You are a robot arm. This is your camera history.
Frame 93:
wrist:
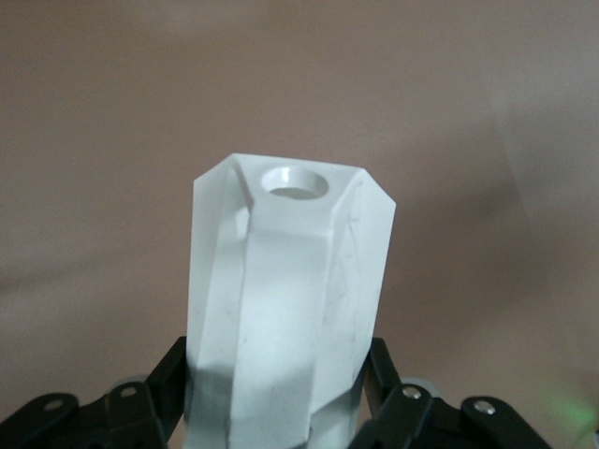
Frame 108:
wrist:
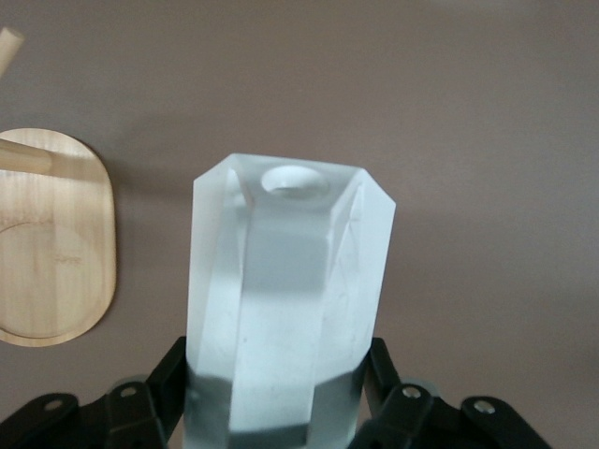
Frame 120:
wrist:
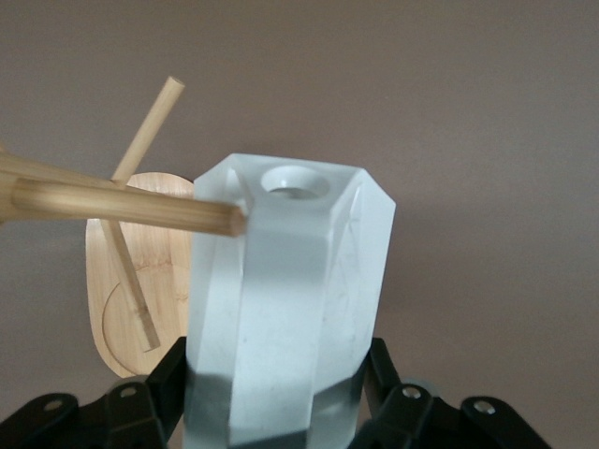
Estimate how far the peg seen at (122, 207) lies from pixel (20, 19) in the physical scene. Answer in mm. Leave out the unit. 369
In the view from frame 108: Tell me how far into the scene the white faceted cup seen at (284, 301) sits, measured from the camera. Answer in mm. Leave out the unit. 103
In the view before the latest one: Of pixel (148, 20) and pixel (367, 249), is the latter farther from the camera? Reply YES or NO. NO.
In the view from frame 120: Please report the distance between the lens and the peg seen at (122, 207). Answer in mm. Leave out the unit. 106
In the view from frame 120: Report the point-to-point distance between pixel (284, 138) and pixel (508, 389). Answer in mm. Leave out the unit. 414
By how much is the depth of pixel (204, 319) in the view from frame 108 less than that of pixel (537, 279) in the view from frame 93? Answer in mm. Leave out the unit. 542
